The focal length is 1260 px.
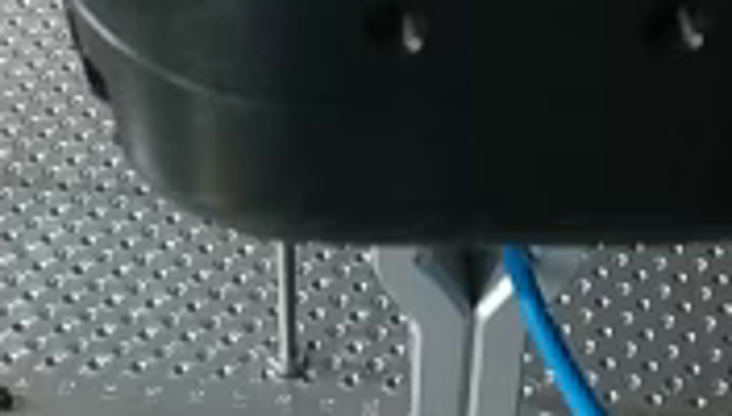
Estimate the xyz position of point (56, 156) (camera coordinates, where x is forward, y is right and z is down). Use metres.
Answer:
(0.693, -0.168, -0.028)

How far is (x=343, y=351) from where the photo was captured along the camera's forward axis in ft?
1.96

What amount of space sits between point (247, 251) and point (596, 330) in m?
0.18

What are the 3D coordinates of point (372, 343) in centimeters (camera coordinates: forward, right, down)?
(60.1, 0.3, 6.5)

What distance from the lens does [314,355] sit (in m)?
0.60

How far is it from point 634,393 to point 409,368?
0.344 feet

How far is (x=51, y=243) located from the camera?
2.117 feet

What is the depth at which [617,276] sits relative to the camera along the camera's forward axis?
0.64 m

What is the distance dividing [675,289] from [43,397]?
0.31 metres

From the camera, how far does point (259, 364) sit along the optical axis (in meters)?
0.59

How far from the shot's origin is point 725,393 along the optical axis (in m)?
0.58

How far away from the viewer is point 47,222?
65.5 centimetres

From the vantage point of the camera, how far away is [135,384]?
1.898 ft

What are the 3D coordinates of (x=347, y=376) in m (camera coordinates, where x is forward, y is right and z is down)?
(0.587, -0.009, 0.079)

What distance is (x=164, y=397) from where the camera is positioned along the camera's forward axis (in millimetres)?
574
